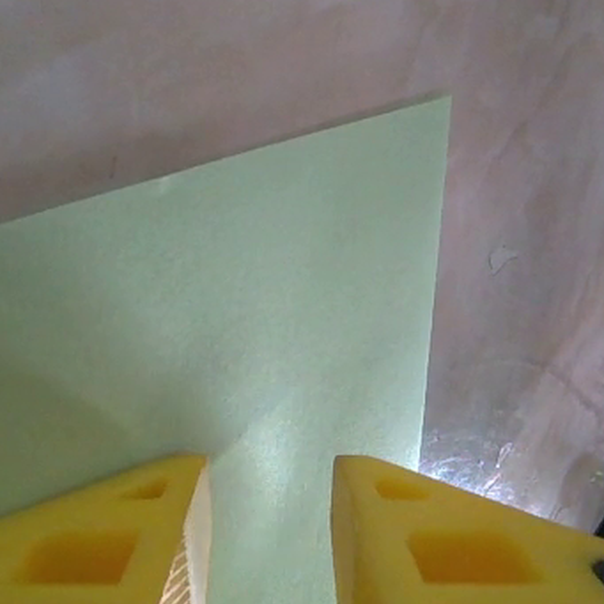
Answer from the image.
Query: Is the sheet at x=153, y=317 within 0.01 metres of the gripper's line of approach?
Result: no
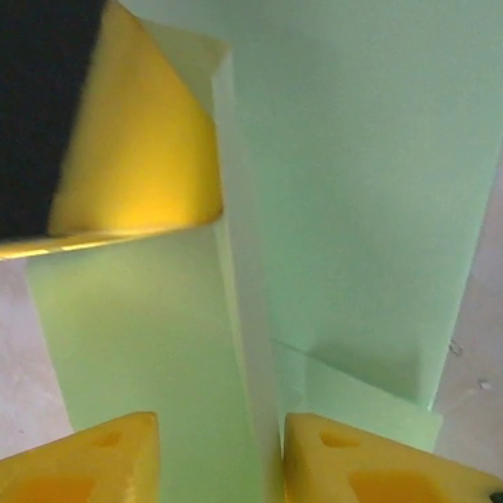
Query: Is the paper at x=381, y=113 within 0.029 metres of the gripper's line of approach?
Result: no
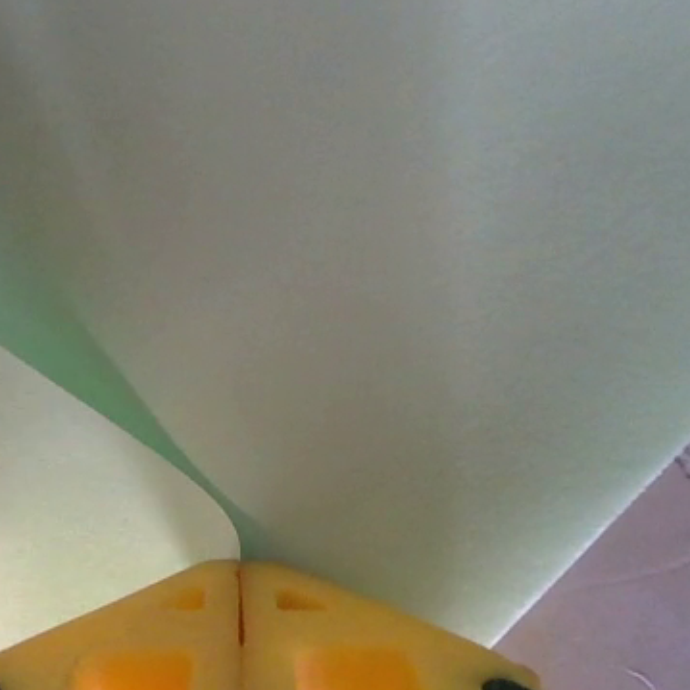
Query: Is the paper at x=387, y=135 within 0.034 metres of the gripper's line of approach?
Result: no
